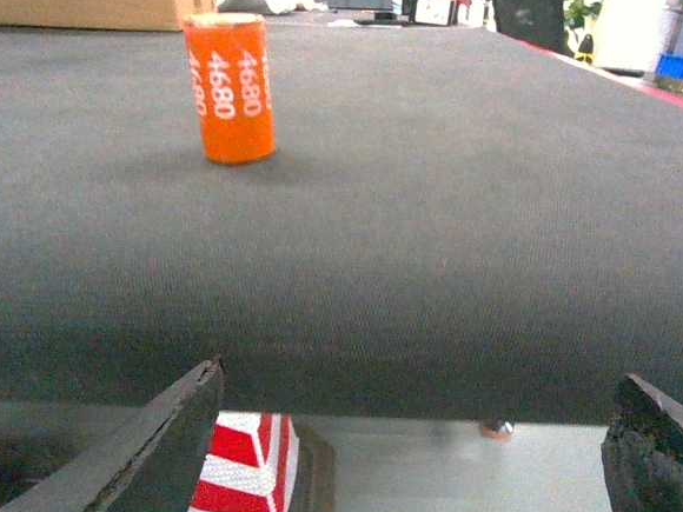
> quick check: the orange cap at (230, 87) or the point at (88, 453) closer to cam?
When the orange cap at (230, 87) and the point at (88, 453) are compared by distance to the camera, the closer is the point at (88, 453).
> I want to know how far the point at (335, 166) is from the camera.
The point at (335, 166) sits 30.8 centimetres from the camera.
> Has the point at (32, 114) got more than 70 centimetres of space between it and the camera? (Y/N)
N
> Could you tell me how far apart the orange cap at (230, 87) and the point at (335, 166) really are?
In the real scene, the orange cap at (230, 87) and the point at (335, 166) are separated by 7.8 centimetres, point to point.
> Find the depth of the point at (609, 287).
Looking through the camera, the point at (609, 287) is about 20.5 centimetres away.
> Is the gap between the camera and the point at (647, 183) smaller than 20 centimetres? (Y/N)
N
